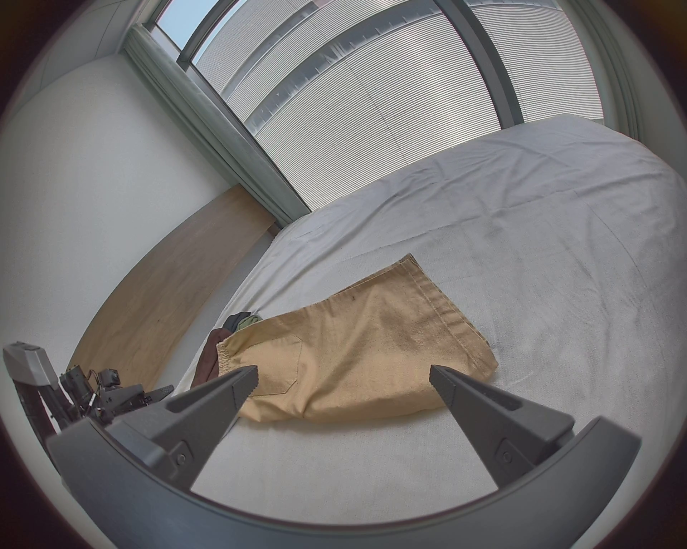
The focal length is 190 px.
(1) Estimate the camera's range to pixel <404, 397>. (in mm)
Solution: The range from the camera to pixel <404, 397> is 171 millimeters.
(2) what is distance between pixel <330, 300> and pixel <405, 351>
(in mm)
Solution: Pixel <330, 300> and pixel <405, 351> are 212 millimeters apart.
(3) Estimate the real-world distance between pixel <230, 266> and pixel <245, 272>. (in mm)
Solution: The direct distance between pixel <230, 266> and pixel <245, 272> works out to 106 millimeters.
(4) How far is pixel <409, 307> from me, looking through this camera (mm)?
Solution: The z-distance from the camera to pixel <409, 307> is 276 millimeters.
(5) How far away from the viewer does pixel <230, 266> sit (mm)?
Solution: In this image, the depth of pixel <230, 266> is roughly 957 millimeters.
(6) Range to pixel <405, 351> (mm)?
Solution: In camera coordinates, pixel <405, 351> has a depth of 226 millimeters.
